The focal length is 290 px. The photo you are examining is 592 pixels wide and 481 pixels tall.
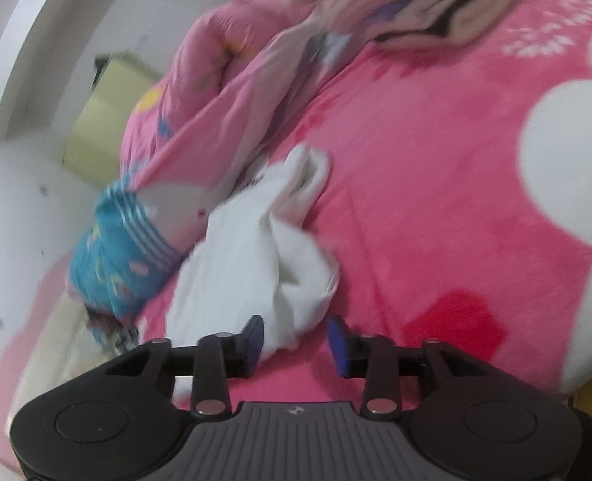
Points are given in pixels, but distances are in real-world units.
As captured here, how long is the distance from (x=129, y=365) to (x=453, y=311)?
12.9cm

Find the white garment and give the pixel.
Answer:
[259, 254]

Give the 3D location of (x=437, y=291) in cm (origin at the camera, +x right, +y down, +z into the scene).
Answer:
(6.8, 2.4, 12.8)

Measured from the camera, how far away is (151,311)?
76.7 centimetres

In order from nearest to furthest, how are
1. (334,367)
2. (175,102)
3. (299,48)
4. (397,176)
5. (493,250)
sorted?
(493,250), (334,367), (397,176), (299,48), (175,102)

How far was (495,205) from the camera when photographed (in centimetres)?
12.1

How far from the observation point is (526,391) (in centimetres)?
4.8

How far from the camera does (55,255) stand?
1379mm

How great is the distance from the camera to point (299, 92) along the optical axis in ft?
1.710

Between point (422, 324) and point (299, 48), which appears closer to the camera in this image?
point (422, 324)

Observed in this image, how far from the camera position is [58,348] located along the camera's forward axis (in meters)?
0.998

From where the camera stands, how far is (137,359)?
0.246 feet

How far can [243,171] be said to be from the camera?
0.603 m

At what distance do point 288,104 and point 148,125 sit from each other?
45.5cm

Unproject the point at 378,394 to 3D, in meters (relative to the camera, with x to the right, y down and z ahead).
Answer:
(0.020, 0.036, 0.061)

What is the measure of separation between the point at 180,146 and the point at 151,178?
0.309ft

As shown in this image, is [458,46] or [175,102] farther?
[175,102]

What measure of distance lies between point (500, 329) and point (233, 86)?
1.719ft
